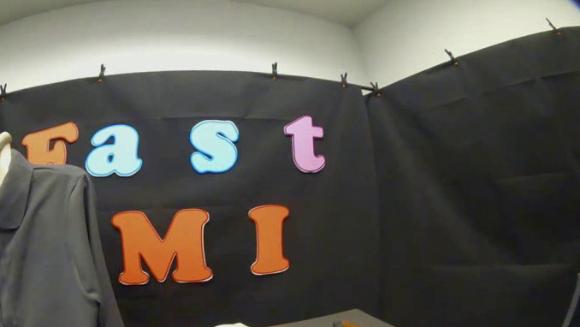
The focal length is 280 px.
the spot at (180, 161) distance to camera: 103.9 cm
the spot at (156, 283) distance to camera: 87.1 cm
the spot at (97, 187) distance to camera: 85.6 cm
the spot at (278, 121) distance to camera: 125.9 cm
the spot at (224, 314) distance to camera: 95.5 cm
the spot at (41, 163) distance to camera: 74.2 cm
